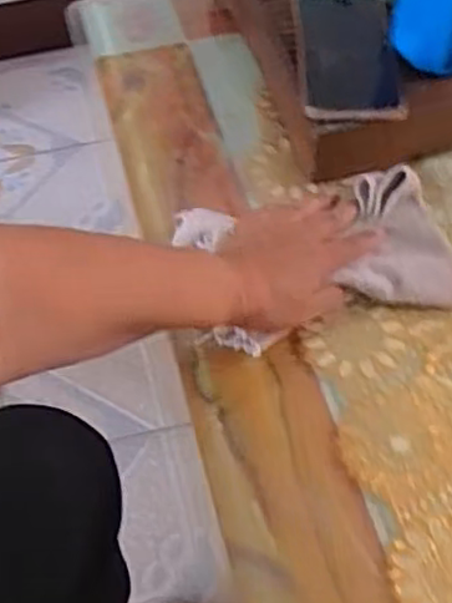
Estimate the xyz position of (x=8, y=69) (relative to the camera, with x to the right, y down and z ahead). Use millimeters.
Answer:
(-423, -450, 1479)

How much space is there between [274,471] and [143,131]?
35.4 cm

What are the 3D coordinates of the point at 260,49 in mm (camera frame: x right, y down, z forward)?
(31, -236, 740)

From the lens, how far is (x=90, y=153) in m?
1.38

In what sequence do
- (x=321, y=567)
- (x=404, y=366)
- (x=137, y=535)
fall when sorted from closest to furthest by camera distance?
(x=321, y=567)
(x=404, y=366)
(x=137, y=535)

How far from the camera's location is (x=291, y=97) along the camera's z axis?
2.165 feet

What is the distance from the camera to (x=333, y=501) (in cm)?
50.5

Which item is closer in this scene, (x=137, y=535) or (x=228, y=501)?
(x=228, y=501)

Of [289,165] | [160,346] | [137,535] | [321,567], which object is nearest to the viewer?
[321,567]

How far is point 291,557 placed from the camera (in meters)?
0.48

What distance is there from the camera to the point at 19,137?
138.6cm

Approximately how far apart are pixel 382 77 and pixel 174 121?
22.6 centimetres

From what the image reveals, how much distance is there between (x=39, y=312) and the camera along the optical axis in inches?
15.62

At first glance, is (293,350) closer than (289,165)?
Yes

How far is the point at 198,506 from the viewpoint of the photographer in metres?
0.97

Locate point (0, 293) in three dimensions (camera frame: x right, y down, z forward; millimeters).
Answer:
(-112, -4, 378)

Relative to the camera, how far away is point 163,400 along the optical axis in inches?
41.69

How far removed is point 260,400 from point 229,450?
4.2cm

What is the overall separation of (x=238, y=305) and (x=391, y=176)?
7.39 inches

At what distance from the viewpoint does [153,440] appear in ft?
3.40

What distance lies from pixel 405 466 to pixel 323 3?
0.44 metres

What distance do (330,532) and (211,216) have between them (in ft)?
0.84

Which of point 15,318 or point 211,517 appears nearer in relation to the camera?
point 15,318
